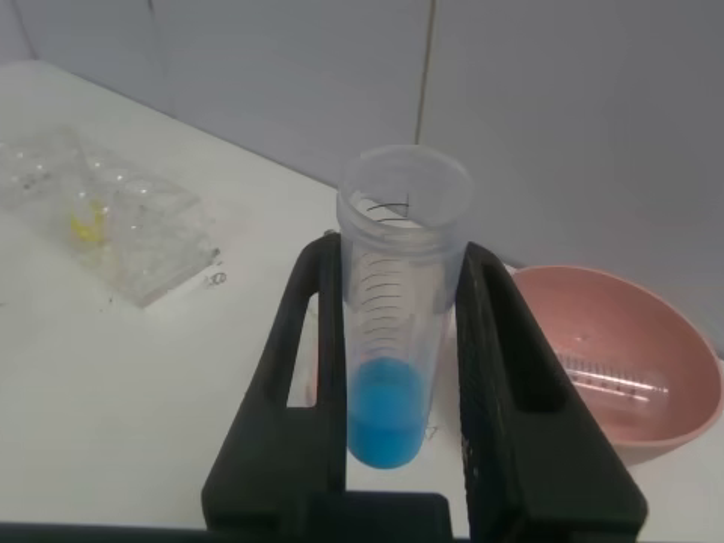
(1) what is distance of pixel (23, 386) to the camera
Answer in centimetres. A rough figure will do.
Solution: 35 centimetres
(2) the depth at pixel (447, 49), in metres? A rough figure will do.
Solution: 0.41 metres
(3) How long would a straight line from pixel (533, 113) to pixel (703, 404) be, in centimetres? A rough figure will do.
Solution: 24 centimetres
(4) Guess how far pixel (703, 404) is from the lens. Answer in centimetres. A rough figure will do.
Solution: 29 centimetres
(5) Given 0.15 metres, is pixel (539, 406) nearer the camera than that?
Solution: yes
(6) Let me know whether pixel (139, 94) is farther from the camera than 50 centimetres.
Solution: yes
